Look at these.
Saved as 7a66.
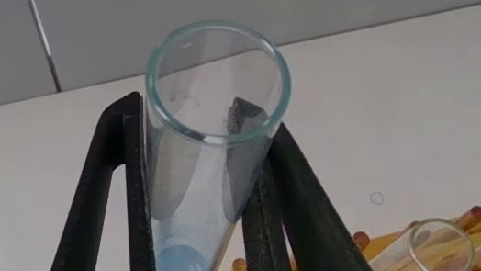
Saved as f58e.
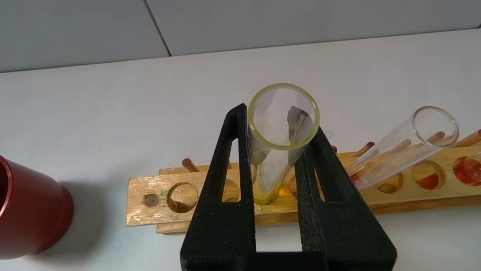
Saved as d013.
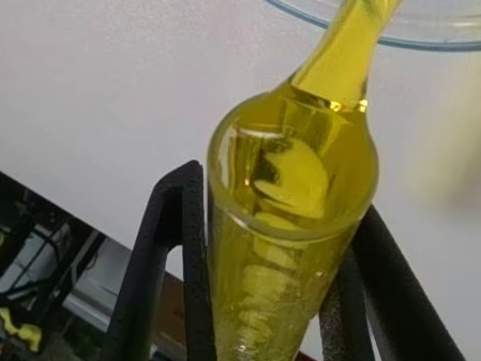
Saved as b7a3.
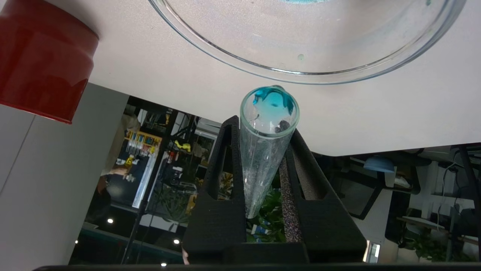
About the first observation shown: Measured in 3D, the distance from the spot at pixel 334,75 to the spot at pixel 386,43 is 5.0 cm.
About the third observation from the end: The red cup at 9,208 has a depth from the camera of 21.7 cm.
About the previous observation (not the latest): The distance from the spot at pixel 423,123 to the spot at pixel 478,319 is 12.7 cm.
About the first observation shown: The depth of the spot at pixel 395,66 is 45.1 cm.
